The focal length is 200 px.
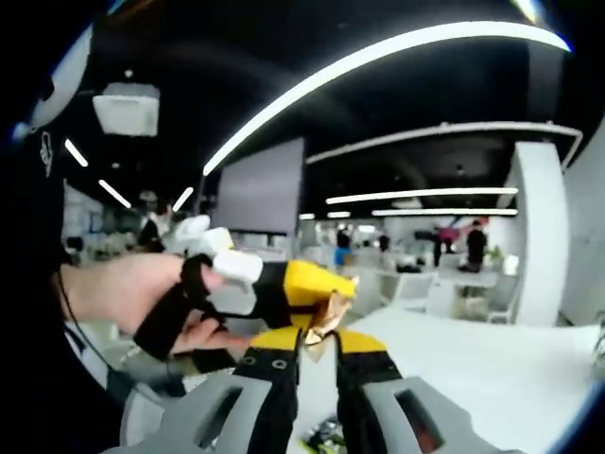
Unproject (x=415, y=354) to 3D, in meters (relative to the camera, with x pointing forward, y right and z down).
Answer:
(0.599, 0.383, 0.447)

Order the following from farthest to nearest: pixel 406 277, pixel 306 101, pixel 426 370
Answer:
1. pixel 306 101
2. pixel 406 277
3. pixel 426 370

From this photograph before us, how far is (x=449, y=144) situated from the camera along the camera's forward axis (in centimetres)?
245.1

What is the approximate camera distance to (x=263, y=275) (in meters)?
0.12

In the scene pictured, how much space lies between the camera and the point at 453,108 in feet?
5.75

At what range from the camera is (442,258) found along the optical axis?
300.4 centimetres

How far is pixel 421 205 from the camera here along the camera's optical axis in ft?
15.15

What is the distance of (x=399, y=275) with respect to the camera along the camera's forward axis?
2.40m

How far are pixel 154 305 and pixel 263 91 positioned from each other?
8.266ft

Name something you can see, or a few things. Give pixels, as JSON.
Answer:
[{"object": "sachet", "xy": [326, 437]}]

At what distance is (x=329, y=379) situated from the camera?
49.4 cm

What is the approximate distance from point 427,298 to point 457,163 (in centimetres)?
282.5

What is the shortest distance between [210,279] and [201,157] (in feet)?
13.41

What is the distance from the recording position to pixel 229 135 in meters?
2.71

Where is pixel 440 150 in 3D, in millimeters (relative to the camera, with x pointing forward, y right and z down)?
(2711, 2136, -1467)

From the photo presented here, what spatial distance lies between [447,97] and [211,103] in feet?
9.79

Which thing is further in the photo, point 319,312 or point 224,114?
point 224,114

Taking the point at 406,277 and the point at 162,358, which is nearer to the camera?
the point at 162,358
